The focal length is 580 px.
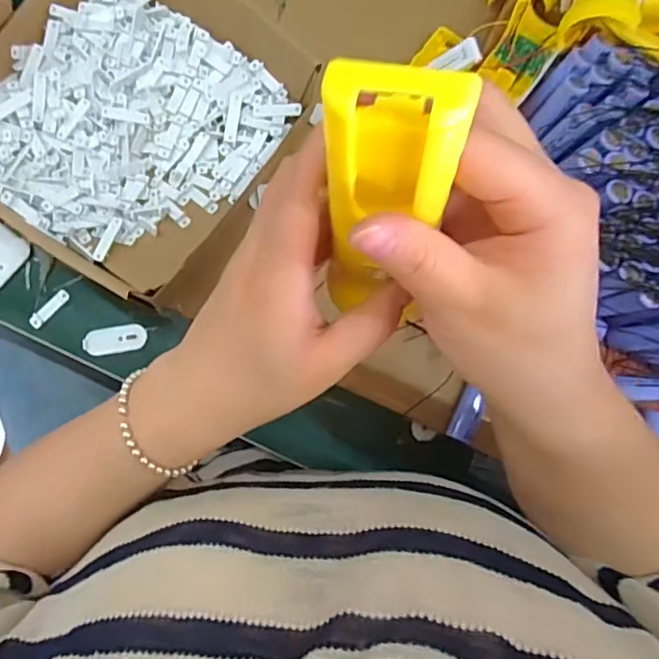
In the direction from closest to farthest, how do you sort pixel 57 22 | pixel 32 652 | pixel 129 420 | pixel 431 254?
pixel 431 254
pixel 32 652
pixel 129 420
pixel 57 22

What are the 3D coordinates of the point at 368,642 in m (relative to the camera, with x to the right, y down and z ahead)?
(0.012, 0.113, 0.217)

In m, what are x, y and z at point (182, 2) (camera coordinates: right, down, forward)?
(-0.118, -0.262, 0.443)

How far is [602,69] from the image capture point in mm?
442

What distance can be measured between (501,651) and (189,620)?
0.115m

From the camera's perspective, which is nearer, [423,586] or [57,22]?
[423,586]

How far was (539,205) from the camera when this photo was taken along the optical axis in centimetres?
20.1

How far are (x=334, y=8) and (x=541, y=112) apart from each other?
19.4 centimetres

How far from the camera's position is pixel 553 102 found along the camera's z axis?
449 mm

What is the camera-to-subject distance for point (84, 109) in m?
0.424

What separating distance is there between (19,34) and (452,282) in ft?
1.336

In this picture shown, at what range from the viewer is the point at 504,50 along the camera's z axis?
0.458 metres

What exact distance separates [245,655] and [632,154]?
0.404 metres

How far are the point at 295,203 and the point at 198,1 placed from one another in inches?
12.45

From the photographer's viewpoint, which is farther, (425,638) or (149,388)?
(149,388)

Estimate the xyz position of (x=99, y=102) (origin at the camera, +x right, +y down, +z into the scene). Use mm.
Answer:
(-180, -178, 427)

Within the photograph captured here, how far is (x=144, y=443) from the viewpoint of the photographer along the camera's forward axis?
0.278 m

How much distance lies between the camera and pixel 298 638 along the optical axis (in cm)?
22.2

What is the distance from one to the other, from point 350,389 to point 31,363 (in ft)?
1.081

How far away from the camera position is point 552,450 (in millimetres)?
249

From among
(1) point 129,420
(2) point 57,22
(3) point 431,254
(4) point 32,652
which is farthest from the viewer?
(2) point 57,22

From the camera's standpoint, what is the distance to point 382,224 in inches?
7.42

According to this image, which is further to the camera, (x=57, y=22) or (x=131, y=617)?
(x=57, y=22)
